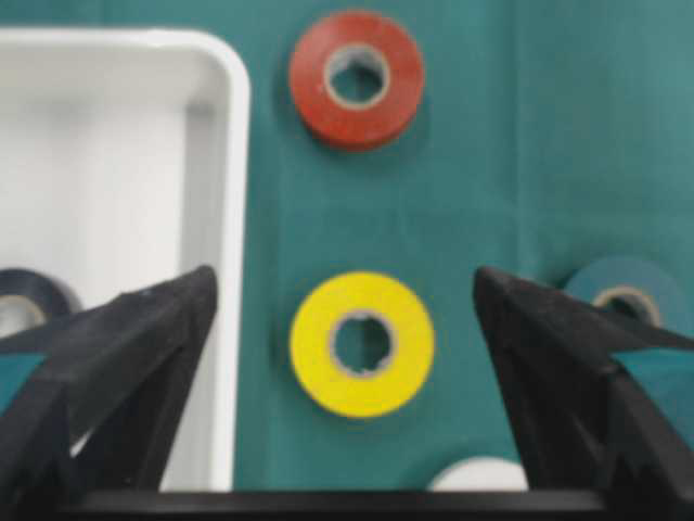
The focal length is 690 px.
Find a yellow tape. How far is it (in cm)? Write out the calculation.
Location: (362, 344)
Endpoints: (362, 272), (362, 417)
Apparent size = 417 - 272 = 145 px
Physical size ≈ 7.6 cm
Depth = focal length × physical size / apparent size = 690 × 7.6 / 145 = 36.2 cm
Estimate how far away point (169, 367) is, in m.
0.140
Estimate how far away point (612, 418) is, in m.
0.098
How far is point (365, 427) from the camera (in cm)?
37.6
